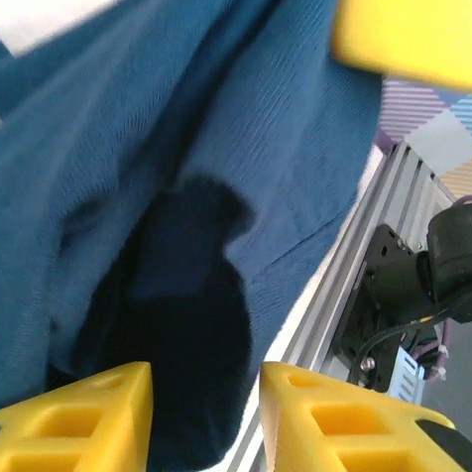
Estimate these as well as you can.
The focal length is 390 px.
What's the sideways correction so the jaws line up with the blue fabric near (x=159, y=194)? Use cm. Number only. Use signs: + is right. -0.9
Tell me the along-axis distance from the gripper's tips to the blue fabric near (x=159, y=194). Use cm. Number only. 0.6
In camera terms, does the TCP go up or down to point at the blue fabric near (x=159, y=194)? up
